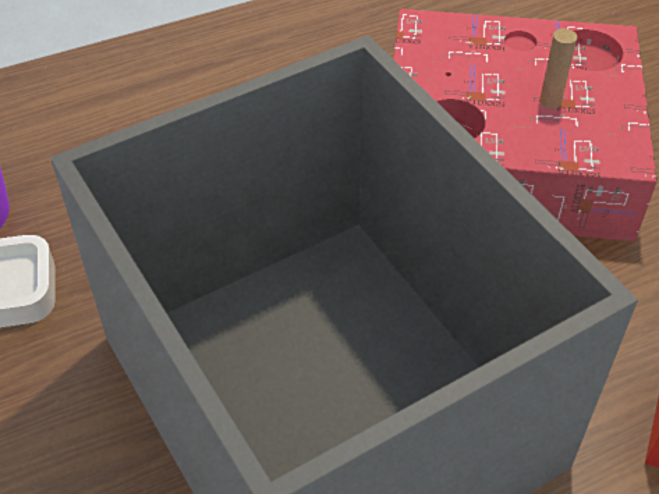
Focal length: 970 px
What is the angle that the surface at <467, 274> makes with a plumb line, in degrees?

0

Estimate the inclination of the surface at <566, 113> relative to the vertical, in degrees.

89

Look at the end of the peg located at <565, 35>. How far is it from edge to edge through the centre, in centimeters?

1.4

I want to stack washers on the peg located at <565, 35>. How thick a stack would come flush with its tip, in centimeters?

5.0

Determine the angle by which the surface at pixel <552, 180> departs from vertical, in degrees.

1

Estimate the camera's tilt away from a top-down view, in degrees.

40

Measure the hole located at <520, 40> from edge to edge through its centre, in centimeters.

2.1

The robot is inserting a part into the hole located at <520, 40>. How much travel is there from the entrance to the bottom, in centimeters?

0.5

